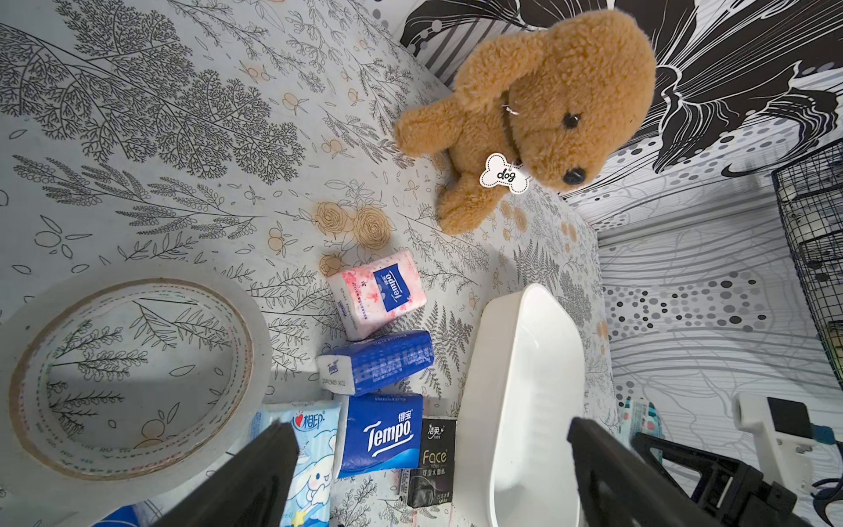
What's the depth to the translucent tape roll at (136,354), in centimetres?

It's about 16.2 cm away.

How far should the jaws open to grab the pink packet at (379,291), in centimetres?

4.7 cm or so.

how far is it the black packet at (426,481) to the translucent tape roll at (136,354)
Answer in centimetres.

That's roughly 21.7 cm.

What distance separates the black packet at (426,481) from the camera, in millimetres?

I'd say 245 mm.

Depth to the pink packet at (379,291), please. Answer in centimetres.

It's about 24.1 cm away.

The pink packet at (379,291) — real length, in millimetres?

It's about 76 mm long.

